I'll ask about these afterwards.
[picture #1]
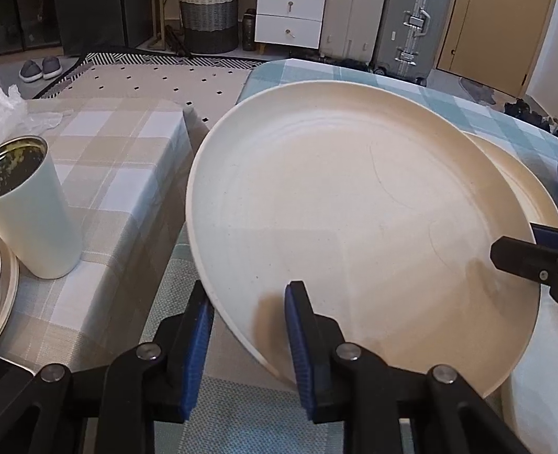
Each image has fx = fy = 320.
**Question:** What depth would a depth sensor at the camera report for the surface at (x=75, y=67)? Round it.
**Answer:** 174 centimeters.

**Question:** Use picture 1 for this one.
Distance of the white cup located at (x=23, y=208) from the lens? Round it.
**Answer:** 22 centimeters.

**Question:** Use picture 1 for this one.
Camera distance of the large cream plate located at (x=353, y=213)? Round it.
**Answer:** 19 centimeters.

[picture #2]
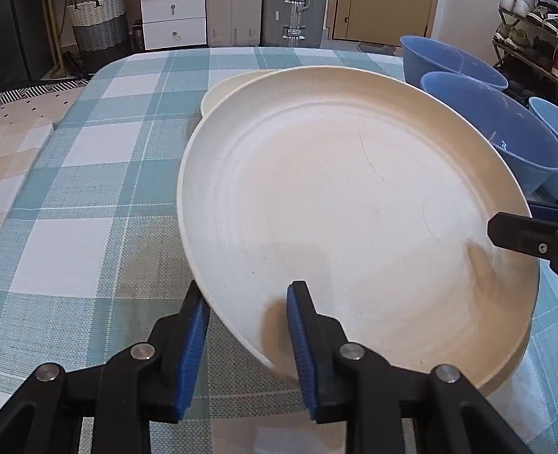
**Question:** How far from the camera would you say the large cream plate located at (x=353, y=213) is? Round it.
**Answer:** 18 centimeters.

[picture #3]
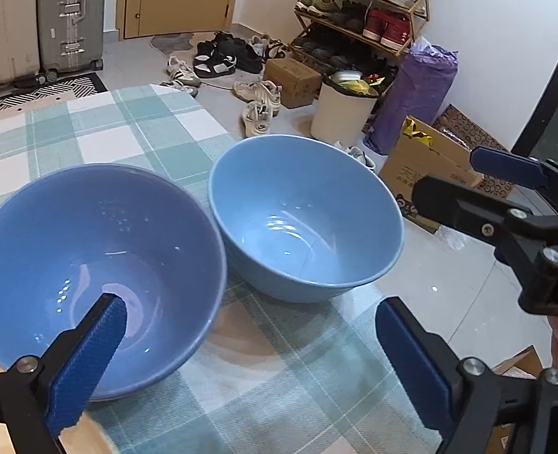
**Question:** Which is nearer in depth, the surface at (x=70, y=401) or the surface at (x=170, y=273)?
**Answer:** The surface at (x=70, y=401).

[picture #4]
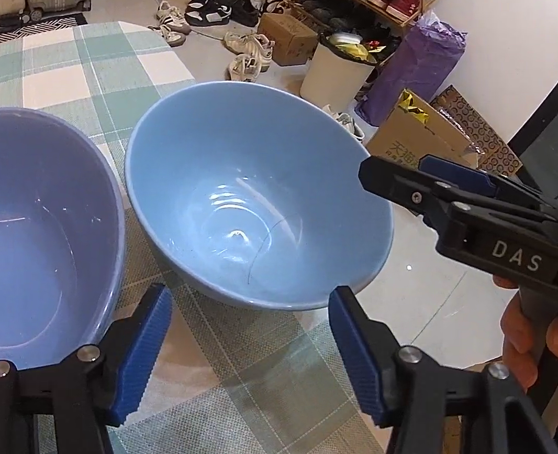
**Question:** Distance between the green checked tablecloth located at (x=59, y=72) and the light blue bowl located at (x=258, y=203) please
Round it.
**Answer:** 36 centimeters.

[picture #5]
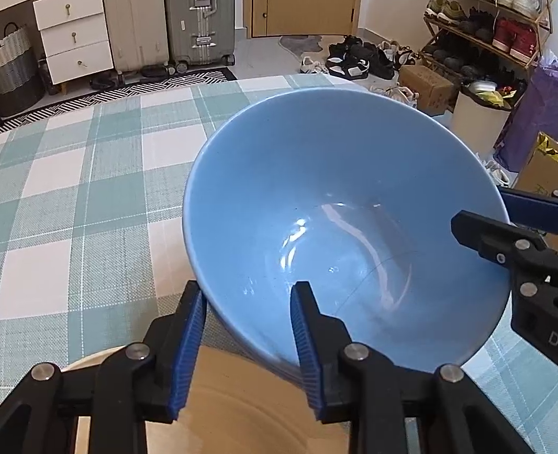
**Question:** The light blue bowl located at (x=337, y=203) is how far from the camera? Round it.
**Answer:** 23 centimeters.

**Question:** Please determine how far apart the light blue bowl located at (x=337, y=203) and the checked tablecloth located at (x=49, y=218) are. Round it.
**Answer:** 33 centimeters.

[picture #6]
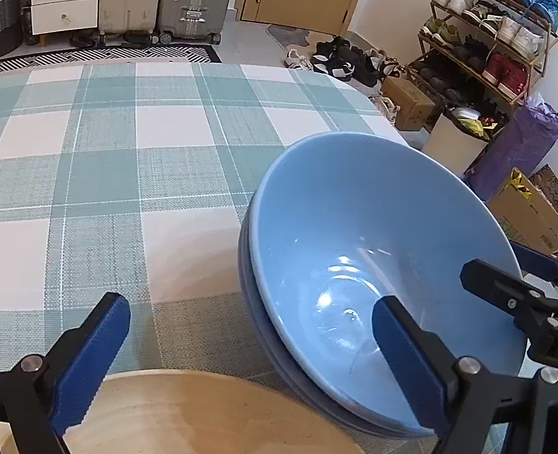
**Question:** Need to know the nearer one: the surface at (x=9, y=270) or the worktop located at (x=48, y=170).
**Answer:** The surface at (x=9, y=270).

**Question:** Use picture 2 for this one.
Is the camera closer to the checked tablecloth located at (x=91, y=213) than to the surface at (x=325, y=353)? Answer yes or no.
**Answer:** No.

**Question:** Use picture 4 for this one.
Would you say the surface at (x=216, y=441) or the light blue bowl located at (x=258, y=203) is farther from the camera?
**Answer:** The light blue bowl located at (x=258, y=203).

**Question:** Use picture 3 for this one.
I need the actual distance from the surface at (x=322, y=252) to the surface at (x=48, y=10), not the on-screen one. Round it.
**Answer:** 205 centimeters.

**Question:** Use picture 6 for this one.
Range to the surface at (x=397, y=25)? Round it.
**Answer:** 221 centimeters.

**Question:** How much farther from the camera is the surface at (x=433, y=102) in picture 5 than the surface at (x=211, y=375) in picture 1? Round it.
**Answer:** 146 centimeters.

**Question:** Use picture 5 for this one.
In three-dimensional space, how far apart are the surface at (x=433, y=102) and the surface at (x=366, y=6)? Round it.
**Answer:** 168 centimeters.

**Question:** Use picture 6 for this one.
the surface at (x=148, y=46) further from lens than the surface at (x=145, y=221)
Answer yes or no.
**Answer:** Yes.

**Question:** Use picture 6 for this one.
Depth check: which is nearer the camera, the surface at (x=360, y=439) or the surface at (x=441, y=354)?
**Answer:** The surface at (x=441, y=354).

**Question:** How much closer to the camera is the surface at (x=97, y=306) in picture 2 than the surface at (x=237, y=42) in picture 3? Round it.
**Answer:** 196 centimeters.

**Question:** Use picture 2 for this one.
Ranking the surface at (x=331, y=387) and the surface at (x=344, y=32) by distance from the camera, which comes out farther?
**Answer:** The surface at (x=344, y=32).

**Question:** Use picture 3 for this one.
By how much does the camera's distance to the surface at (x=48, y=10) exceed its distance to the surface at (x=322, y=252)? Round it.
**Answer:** 80 centimeters.

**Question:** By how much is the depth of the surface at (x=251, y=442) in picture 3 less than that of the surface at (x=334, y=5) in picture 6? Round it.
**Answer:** 224 centimeters.

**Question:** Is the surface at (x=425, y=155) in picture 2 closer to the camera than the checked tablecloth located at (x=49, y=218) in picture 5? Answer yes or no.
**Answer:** Yes.

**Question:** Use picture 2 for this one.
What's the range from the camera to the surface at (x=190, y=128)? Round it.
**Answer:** 38 centimeters.

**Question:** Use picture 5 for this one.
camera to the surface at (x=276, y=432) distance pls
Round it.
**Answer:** 19 centimeters.

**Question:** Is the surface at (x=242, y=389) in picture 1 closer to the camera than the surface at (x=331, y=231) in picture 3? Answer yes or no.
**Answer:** Yes.

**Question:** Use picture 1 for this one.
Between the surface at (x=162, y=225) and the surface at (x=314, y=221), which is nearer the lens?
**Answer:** The surface at (x=314, y=221).

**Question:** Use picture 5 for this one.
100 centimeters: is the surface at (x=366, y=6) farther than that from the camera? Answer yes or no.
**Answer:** Yes.

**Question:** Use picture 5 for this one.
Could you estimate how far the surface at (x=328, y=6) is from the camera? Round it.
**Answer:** 246 centimeters.

